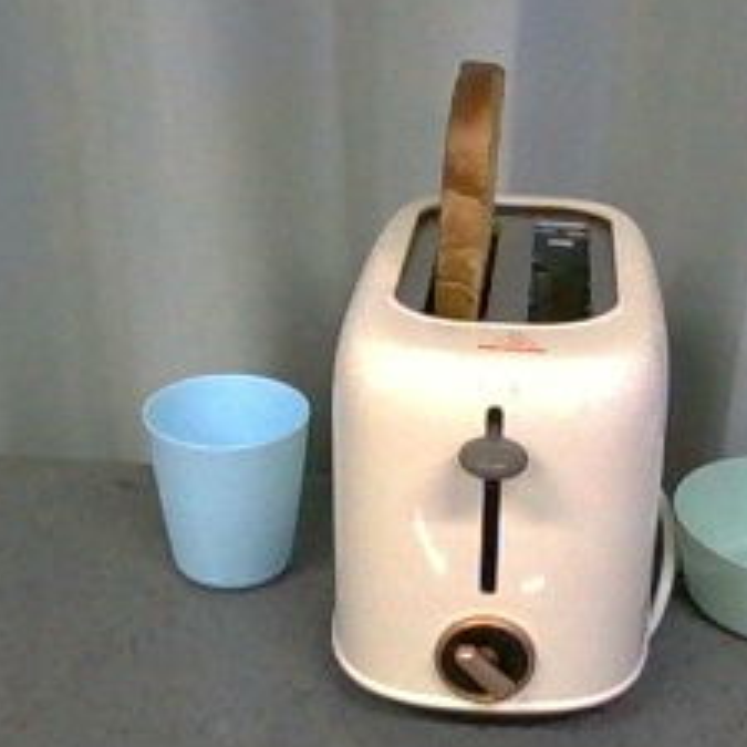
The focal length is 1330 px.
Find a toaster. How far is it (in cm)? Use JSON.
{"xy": [499, 439], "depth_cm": 46.8}
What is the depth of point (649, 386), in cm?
48.6
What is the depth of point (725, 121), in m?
0.649
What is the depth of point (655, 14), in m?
0.639
